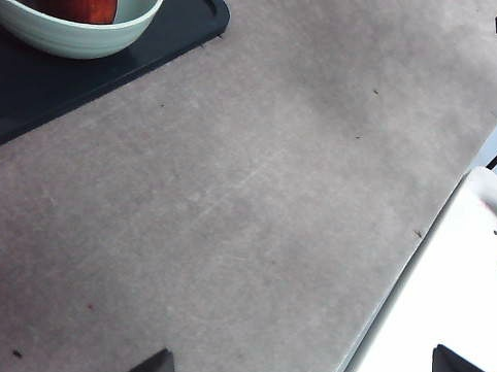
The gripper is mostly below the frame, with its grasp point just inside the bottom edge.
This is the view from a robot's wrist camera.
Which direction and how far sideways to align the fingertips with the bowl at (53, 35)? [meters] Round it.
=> 0.15 m to the left
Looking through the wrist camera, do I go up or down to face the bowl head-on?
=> Up
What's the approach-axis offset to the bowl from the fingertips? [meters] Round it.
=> 0.20 m
